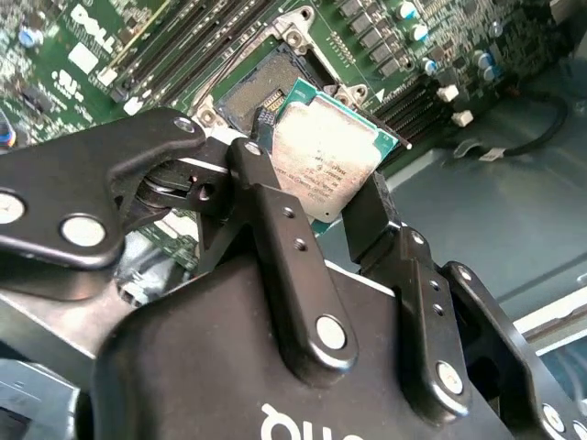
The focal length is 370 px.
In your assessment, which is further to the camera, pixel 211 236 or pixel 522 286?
pixel 522 286

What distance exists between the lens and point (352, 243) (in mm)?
144

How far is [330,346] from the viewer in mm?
63

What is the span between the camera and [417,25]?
209mm

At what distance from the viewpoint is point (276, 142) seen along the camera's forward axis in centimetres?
14.1

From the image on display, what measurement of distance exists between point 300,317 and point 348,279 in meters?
0.03

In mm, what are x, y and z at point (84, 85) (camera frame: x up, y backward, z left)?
(82, -222, 127)

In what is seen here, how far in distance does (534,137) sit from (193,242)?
23.8 cm

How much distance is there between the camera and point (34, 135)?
23.7 centimetres

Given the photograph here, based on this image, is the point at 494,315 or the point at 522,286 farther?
the point at 522,286

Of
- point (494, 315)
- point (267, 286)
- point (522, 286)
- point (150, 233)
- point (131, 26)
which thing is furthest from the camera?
point (150, 233)

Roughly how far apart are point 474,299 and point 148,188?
0.10 metres

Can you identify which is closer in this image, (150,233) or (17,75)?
(17,75)

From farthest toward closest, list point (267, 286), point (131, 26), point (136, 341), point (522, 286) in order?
1. point (131, 26)
2. point (522, 286)
3. point (267, 286)
4. point (136, 341)

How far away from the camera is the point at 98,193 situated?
0.226 ft

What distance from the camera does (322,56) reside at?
0.21m

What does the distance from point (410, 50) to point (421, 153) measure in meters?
0.07

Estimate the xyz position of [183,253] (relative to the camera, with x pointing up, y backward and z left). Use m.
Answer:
(-0.028, -0.293, 0.086)

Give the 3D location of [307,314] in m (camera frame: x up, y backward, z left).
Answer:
(-0.017, -0.066, -0.003)

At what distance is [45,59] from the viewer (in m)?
0.21

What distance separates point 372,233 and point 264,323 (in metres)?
0.08

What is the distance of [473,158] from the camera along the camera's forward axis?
8.80 inches

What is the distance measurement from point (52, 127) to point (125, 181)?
0.20 meters
